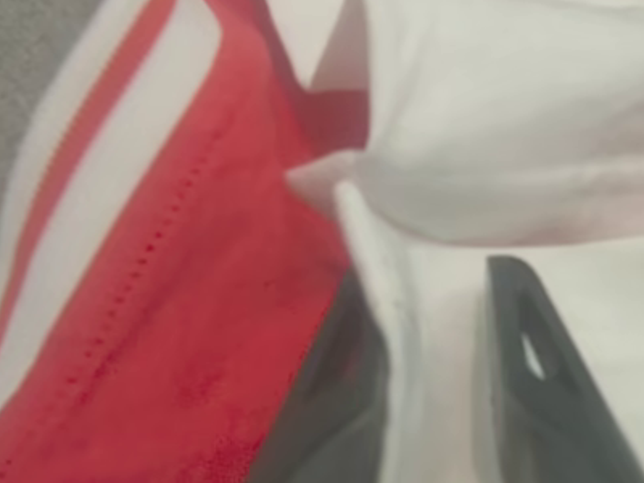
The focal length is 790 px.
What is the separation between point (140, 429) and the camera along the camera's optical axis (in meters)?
0.10

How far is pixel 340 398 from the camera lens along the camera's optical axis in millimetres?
80

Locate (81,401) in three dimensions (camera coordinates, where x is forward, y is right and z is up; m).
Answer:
(0.097, -0.027, -0.019)

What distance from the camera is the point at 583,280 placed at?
104mm

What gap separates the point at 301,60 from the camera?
129 millimetres

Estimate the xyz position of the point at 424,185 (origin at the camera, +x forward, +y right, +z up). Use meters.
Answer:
(0.102, 0.013, 0.007)

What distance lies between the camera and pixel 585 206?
112 mm

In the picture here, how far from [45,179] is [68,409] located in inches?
1.16

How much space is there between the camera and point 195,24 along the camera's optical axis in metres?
0.12

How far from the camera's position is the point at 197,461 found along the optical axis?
0.10 m

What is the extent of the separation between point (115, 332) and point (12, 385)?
0.55 inches

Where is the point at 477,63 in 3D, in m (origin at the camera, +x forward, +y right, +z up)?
(0.103, 0.020, 0.024)

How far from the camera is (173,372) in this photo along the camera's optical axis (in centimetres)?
9.9

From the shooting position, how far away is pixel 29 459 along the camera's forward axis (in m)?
0.10
